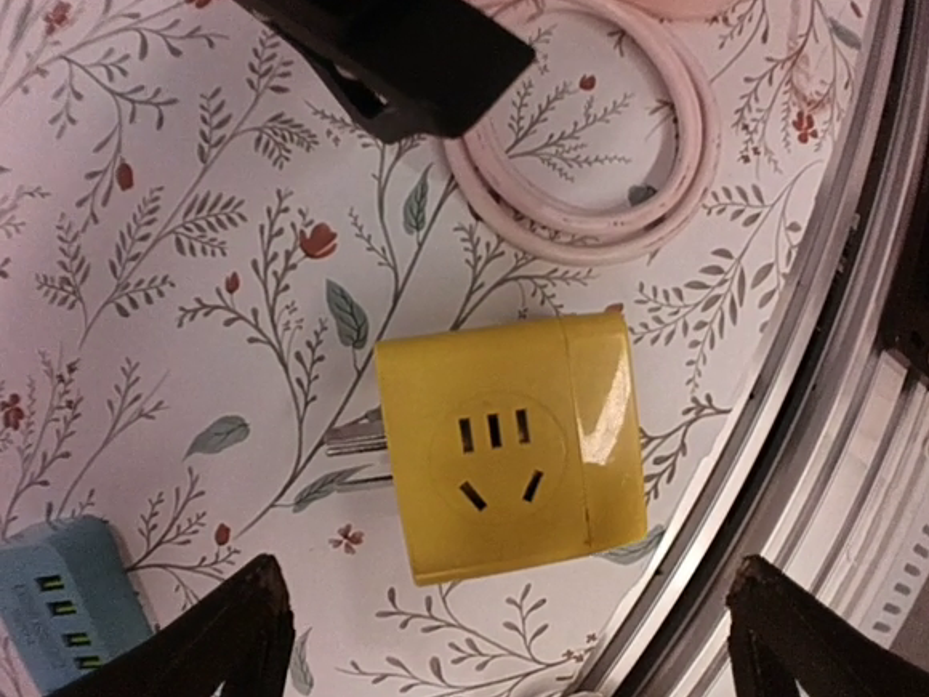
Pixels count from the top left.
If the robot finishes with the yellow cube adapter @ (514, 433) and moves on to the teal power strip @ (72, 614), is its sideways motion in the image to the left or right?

left

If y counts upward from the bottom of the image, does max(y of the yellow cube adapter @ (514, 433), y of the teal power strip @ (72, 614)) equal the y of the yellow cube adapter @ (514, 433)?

yes

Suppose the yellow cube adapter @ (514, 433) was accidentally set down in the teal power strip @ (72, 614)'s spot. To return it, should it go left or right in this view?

right

